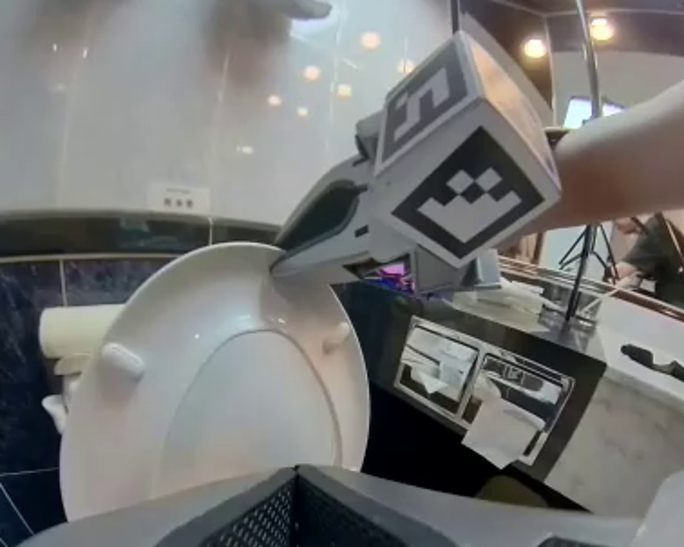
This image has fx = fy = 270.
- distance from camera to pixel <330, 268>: 193 mm
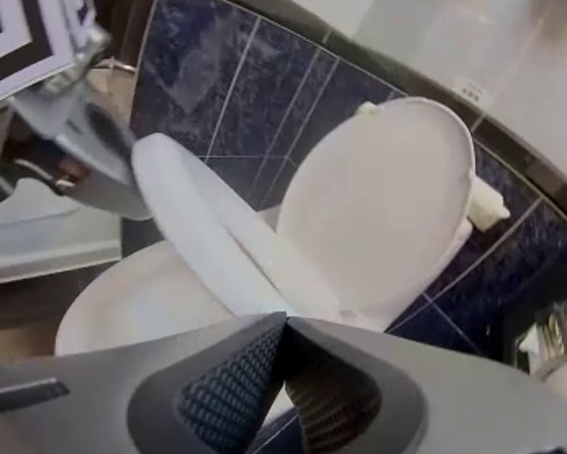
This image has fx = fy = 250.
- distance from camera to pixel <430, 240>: 407 mm
